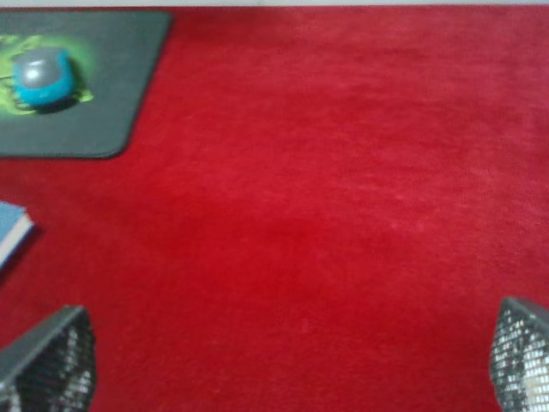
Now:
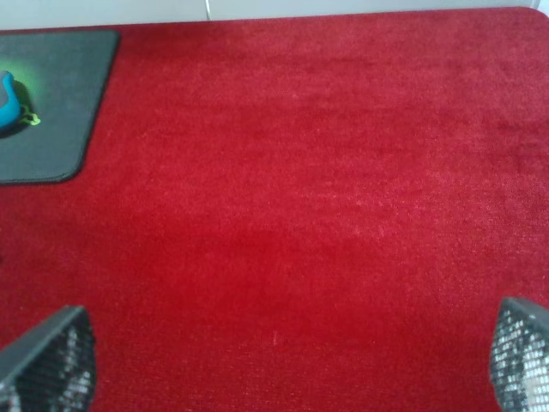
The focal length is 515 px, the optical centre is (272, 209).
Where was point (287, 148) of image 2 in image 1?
[330, 138]
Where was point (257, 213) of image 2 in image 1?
[295, 201]
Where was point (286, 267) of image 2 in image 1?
[321, 256]
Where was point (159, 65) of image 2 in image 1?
[209, 49]
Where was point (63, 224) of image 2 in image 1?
[107, 199]
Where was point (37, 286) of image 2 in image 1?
[79, 257]
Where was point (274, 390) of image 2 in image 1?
[300, 377]
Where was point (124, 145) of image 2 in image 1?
[170, 126]
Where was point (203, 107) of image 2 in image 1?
[249, 92]
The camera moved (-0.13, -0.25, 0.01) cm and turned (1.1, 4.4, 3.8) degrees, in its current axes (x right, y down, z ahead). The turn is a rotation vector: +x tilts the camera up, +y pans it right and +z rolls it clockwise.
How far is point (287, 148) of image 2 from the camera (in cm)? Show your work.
Same point in image 1: (330, 138)
Lens distortion: small
Without the rotation = (330, 138) rotated by (-1.1, -4.4, -3.8) degrees = (286, 146)
Shift in y = 146 - 148 = -2 px, too small to triangulate
Depth by eye: about 49.9 cm
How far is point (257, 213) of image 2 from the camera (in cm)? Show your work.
Same point in image 1: (295, 201)
Lens distortion: small
Without the rotation = (295, 201) rotated by (-1.1, -4.4, -3.8) degrees = (255, 211)
Shift in x = 255 - 257 = -2 px, too small to triangulate
Depth by eye: about 45.2 cm
